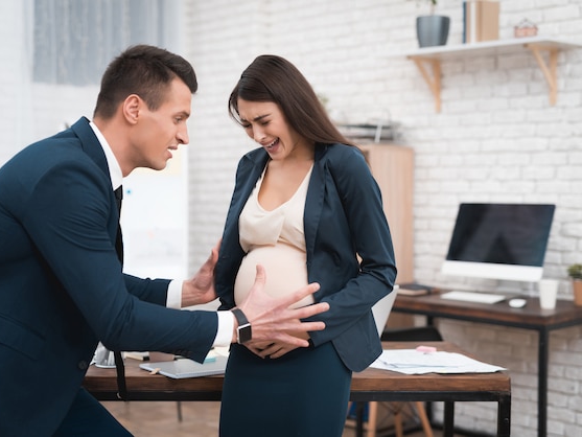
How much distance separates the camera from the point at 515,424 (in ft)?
15.2

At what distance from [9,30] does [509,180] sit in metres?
3.08

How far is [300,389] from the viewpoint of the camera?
84.3 inches

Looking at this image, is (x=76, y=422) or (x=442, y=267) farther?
(x=442, y=267)

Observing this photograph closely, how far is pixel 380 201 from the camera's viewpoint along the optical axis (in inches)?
87.3

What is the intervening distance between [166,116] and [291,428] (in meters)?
0.81

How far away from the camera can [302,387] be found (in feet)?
7.02

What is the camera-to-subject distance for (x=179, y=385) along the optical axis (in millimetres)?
2341

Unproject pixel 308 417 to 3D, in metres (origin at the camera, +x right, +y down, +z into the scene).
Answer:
(0.04, 0.48, 2.13)

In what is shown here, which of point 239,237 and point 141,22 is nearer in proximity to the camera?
point 239,237

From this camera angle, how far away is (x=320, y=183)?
7.25 feet

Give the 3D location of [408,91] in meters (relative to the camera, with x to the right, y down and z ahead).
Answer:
(0.68, -0.73, 5.07)

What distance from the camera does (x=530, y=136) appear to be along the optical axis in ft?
14.9

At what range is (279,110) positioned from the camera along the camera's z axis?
2234 millimetres

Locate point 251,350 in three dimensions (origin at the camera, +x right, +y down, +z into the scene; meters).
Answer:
(-0.10, 0.33, 2.18)

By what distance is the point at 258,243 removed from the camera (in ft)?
7.46

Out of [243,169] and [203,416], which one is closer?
[243,169]

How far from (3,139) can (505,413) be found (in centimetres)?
382

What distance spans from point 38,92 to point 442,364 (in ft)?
12.2

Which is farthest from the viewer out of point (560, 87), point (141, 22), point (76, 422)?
point (141, 22)

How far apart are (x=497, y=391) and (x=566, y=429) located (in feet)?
7.27

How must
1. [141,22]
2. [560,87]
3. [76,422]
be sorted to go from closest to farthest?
1. [76,422]
2. [560,87]
3. [141,22]

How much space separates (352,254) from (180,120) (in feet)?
1.83
